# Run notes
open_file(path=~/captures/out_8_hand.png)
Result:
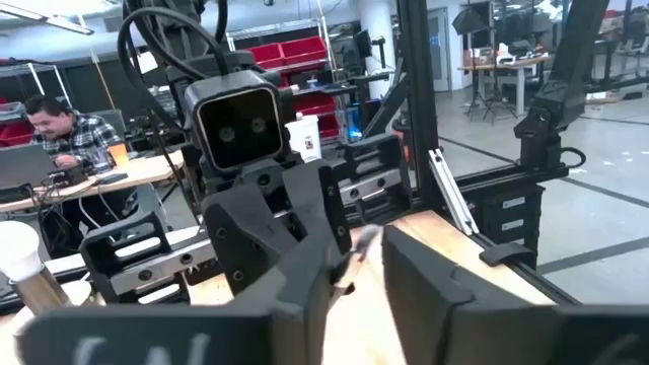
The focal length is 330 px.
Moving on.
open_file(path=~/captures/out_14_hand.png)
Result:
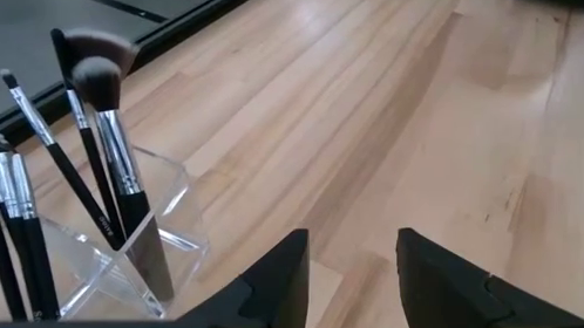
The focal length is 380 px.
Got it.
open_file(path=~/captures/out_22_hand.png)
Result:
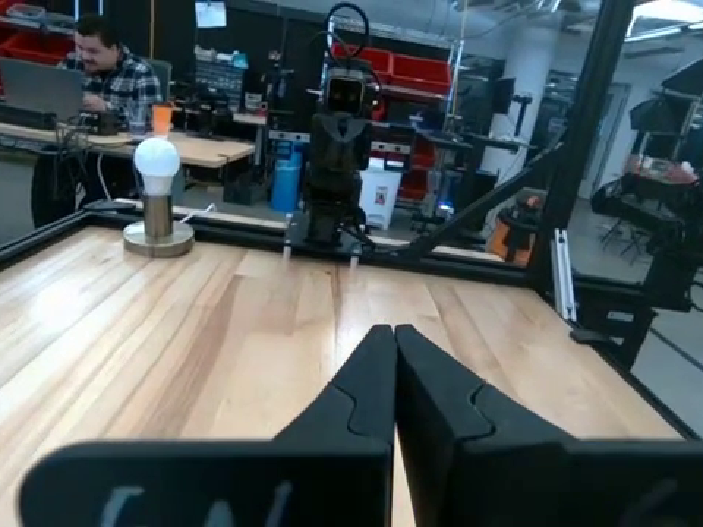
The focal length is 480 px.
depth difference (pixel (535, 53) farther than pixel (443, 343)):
12 feet
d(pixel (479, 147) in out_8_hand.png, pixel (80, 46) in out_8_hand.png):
14 feet
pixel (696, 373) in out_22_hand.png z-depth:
8 feet
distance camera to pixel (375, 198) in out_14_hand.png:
1 foot
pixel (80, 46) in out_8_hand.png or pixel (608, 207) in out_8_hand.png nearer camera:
pixel (608, 207) in out_8_hand.png
